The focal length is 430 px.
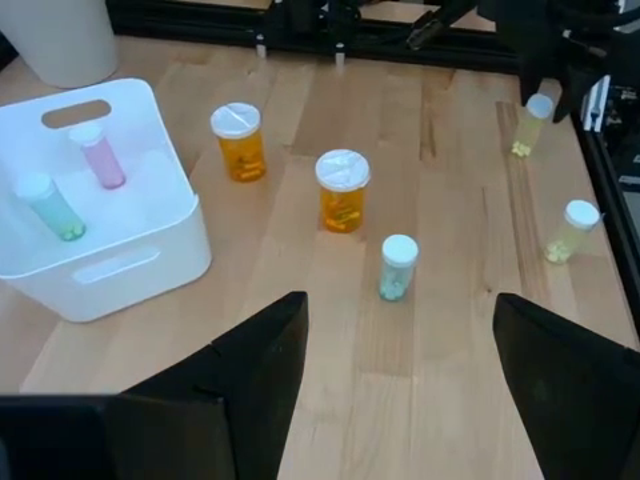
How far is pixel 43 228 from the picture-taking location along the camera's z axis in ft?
1.339

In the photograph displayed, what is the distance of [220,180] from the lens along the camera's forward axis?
1.493 feet

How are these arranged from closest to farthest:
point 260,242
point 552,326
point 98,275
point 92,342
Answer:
1. point 552,326
2. point 98,275
3. point 92,342
4. point 260,242

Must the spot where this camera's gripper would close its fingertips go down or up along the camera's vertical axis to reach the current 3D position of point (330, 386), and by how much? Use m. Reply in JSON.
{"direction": "down", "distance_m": 0.089}

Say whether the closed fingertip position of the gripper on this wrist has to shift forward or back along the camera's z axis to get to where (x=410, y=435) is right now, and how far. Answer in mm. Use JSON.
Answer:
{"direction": "forward", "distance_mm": 189}

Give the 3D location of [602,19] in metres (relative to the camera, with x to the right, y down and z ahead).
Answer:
(0.235, -0.185, 0.338)

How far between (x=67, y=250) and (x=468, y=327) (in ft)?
1.159

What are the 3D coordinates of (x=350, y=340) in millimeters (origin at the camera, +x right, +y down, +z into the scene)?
(24, 80, 342)

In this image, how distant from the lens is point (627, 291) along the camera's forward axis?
36.6 cm

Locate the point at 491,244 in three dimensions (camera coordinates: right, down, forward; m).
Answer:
(0.163, 0.004, 0.396)

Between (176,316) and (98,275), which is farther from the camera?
(176,316)

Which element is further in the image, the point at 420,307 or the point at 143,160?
the point at 143,160

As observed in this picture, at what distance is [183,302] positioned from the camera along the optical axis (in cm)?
36.9

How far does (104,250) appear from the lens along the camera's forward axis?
0.997ft

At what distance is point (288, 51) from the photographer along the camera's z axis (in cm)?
59.4

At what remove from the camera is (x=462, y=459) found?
0.938 ft

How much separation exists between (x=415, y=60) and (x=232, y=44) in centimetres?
25.3

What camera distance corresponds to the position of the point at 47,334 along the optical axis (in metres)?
0.355

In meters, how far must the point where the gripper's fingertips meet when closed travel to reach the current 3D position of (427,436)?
0.229

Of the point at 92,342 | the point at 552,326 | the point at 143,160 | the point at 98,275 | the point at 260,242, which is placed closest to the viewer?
the point at 552,326

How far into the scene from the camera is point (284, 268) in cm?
38.6

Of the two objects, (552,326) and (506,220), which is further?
(506,220)

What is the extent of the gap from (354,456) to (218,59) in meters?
0.518

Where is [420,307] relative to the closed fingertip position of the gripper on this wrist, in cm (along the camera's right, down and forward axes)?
(6.5, 3.7, 25.1)

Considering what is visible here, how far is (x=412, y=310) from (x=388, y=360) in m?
0.050

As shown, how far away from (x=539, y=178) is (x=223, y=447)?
473 millimetres

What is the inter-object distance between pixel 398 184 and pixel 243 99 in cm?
22.7
